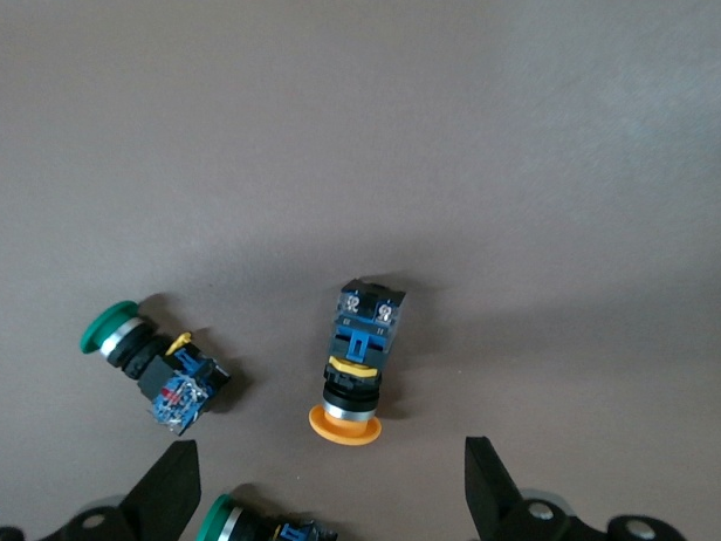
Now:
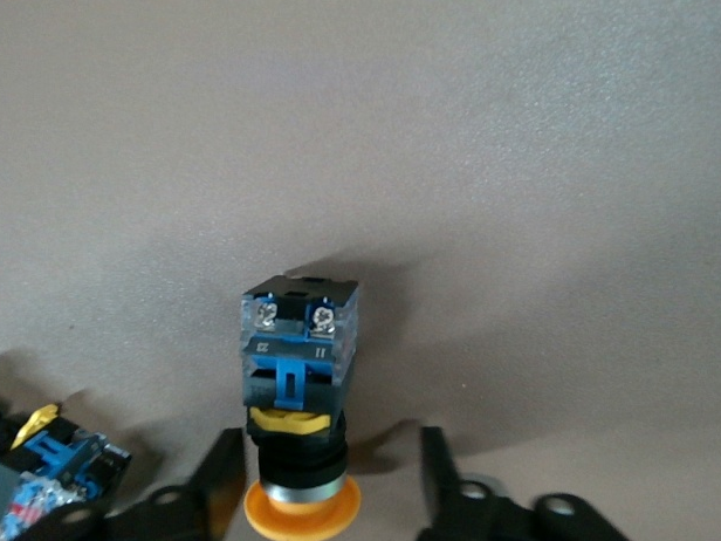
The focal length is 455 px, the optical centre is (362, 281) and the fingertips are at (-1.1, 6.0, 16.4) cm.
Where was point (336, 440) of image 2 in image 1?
[376, 386]
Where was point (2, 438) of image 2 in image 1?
[160, 347]
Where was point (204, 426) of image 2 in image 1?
[283, 366]
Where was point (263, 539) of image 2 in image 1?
[319, 436]
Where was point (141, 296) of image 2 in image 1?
[261, 274]
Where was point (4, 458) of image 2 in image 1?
[164, 358]
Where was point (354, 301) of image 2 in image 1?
[402, 304]
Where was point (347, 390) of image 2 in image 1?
[386, 358]
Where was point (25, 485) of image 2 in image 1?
[174, 378]
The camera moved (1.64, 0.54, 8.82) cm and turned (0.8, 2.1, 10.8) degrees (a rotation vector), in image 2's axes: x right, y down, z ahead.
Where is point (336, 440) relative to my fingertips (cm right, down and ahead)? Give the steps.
In image 1: (376, 386)
Lens distortion: small
Corrected for the turn = (376, 386) rotated by (-0.8, -2.1, -10.8) degrees = (379, 390)
Parallax in y = 390 - 440 = -50 px
Pixels from centre = 390 - 281 = 109 px
Depth = (focal length · move down - pixels from centre · move ahead) / parallax = (455 · 0.54 - 109 · 8.82) / (-50) = (245.7 - 961.38) / (-50) = -715.68 / (-50) = 14.3 cm
Right of the camera = (x - centre x) · depth / focal length = (336 - 362) · 14.3 / 455 = -0.8 cm
Down from the camera = (y - centre y) · depth / focal length = (440 - 281) · 14.3 / 455 = 5.0 cm
From the fingertips = (right, down, depth) - fingertips = (-0.8, 5.0, 14.3) - (-1.1, 6.0, 16.4) = (0.3, -1.0, -2.1) cm
Is that point where the fingertips would close? maybe
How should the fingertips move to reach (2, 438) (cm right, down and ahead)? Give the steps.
In image 1: (160, 347)
Lens distortion: small
Corrected for the turn = (160, 347) rotated by (-0.8, -2.1, -10.8) degrees = (156, 394)
Parallax in x = 156 - 2 = 154 px
Pixels from centre = 156 - 362 = -206 px
Depth = (focal length · move right - pixels from centre · move ahead) / parallax = (455 · 1.64 - (-206) · 8.82) / 154 = (746.2 - (-1816.92)) / 154 = 2563.12 / 154 = 16.6 cm
Right of the camera ≈ -13.3 cm
Down from the camera ≈ 5.8 cm
From the fingertips = (right, down, depth) - fingertips = (-13.3, 5.8, 16.6) - (-1.1, 6.0, 16.4) = (-12.2, -0.2, 0.2) cm
Is that point where the fingertips would close? no
